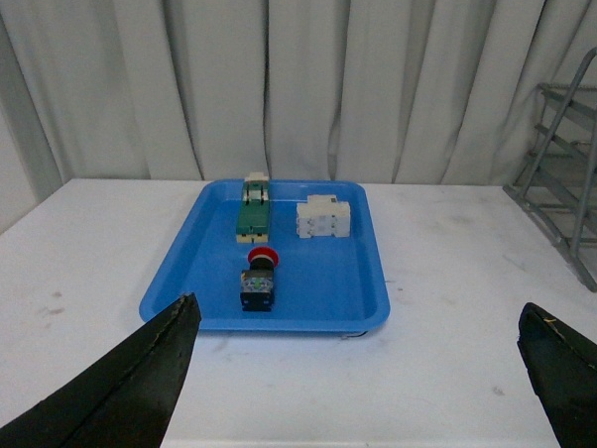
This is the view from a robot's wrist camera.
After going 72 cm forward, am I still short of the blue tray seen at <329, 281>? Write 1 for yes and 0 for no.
0

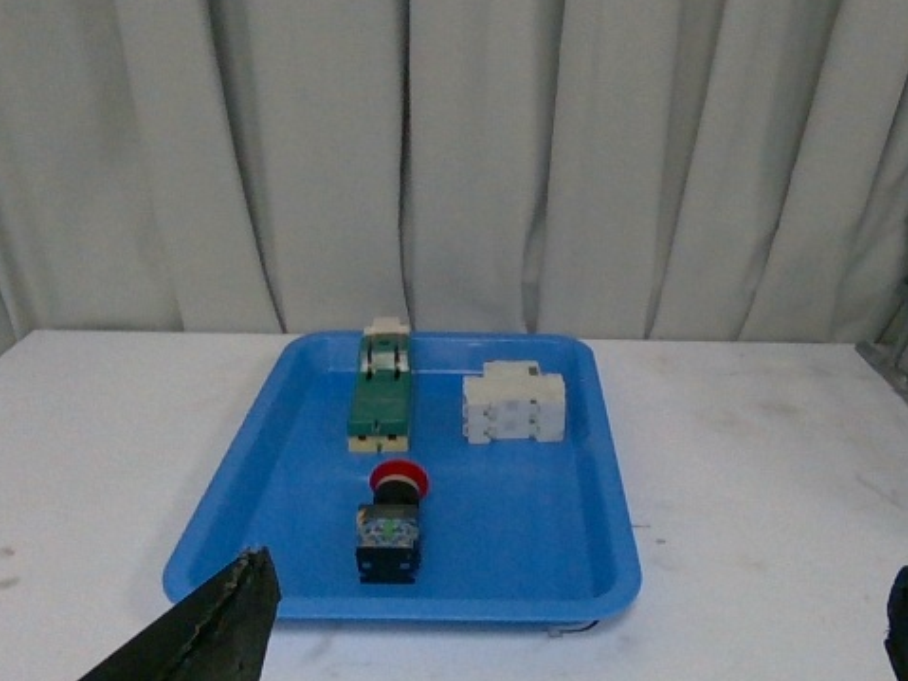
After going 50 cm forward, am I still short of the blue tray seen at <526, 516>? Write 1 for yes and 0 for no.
0

